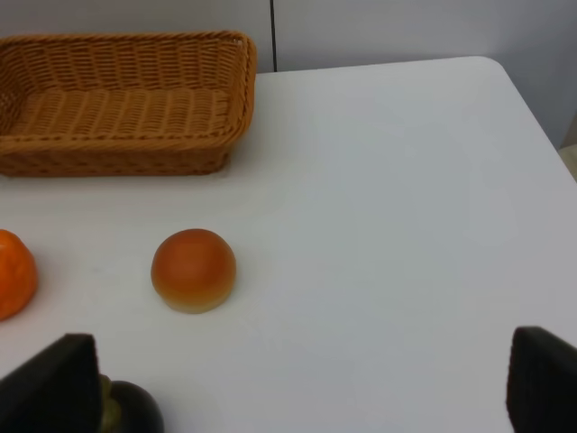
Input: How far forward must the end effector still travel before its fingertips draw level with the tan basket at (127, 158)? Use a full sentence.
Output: The along-axis distance from the fingertips to the tan basket at (127, 158) works out to 40.5cm.
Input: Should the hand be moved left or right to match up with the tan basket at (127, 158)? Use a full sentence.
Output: With the gripper as reference, the tan basket at (127, 158) sits to the left.
